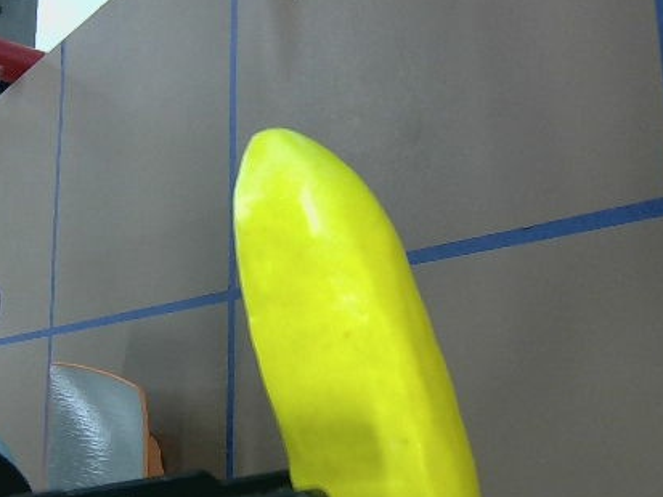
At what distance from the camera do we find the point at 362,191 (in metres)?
0.16

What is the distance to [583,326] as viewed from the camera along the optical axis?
16.10 inches

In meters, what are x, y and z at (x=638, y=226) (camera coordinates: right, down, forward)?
(0.164, -0.012, 0.395)

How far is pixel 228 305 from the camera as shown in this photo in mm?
667

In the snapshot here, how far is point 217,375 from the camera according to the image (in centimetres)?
66.6

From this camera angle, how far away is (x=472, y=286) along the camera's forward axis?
46.9 centimetres

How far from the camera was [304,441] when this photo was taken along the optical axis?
5.70 inches

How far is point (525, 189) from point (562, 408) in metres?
0.13

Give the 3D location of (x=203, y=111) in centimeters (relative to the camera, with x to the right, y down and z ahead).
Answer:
(-12.6, -13.4, 74.0)

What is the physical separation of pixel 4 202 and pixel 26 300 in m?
0.19

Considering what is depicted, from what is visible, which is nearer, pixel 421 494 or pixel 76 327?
pixel 421 494

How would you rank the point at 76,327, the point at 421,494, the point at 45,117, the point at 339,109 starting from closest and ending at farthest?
the point at 421,494, the point at 339,109, the point at 76,327, the point at 45,117

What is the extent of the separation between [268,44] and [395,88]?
0.17 meters

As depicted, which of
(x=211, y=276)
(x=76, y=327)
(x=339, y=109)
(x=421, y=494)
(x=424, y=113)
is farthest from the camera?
(x=76, y=327)

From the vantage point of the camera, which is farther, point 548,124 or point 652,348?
point 548,124

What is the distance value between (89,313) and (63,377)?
0.12 metres

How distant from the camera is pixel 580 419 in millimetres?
402

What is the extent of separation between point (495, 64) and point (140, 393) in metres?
0.40

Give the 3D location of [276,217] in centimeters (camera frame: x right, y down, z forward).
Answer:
(-1.1, -0.6, 15.5)

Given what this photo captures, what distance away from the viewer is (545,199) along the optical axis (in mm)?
439

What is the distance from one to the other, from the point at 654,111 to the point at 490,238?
120 millimetres

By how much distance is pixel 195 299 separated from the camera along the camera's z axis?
2.325ft

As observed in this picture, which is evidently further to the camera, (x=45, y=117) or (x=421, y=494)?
(x=45, y=117)
